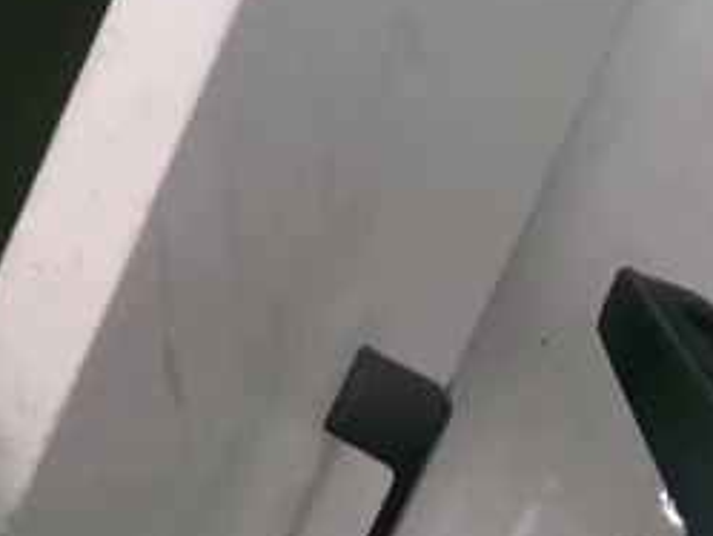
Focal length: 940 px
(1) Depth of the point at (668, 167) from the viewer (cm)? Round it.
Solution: approx. 63 cm
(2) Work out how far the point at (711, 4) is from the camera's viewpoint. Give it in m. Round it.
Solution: approx. 0.64 m
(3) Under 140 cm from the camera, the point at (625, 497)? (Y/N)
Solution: Y
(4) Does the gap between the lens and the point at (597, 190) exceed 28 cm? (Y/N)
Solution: Y
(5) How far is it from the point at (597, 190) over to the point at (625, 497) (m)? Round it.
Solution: approx. 0.19 m
